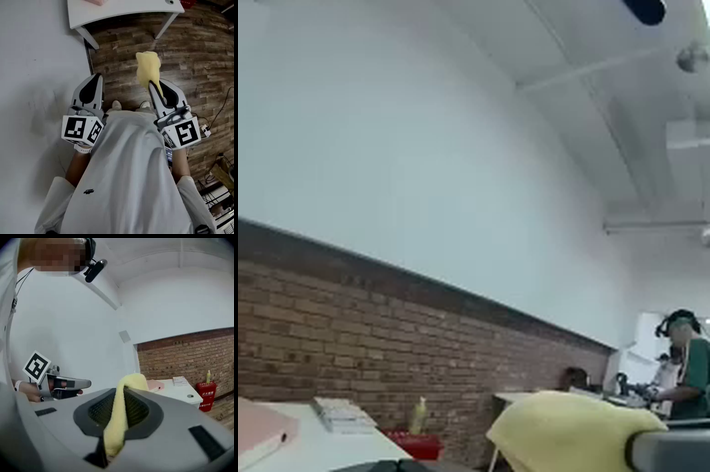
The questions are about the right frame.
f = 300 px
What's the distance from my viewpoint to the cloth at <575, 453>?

~15.1cm

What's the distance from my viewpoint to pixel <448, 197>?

~171.3cm

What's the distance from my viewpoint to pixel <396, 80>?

~149.0cm

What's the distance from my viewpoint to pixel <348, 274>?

~133.4cm

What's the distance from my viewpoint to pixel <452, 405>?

~182.8cm

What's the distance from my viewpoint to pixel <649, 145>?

~302.5cm

